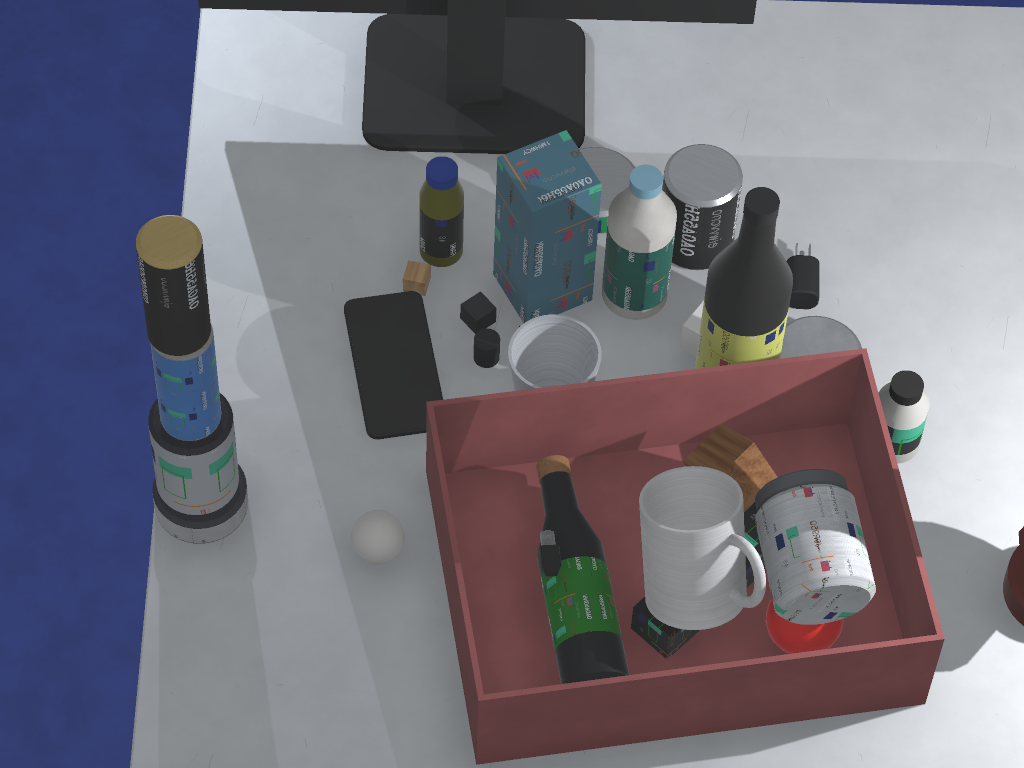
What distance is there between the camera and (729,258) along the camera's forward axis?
2.708m

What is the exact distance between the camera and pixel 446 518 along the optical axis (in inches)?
105.41

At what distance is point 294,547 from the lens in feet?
9.164

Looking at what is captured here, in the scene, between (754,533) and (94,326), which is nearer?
(754,533)

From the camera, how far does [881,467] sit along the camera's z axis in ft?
9.045

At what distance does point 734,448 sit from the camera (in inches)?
108.59

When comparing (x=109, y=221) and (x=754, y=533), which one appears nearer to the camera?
(x=754, y=533)

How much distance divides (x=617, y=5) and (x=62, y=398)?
1.164m

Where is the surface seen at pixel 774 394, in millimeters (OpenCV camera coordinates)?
(239, 10, 2814)

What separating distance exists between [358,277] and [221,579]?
35.2 cm

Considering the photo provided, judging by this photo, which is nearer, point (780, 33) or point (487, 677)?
point (487, 677)

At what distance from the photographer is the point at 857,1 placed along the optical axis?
166.90 inches

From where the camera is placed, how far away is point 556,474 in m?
2.787

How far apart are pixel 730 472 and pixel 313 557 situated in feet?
1.257

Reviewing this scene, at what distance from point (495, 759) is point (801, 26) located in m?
0.886

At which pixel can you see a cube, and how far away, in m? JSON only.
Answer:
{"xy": [478, 312], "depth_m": 2.910}

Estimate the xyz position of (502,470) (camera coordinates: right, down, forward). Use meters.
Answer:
(-0.009, 0.079, 2.840)

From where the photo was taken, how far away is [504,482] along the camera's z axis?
2833mm
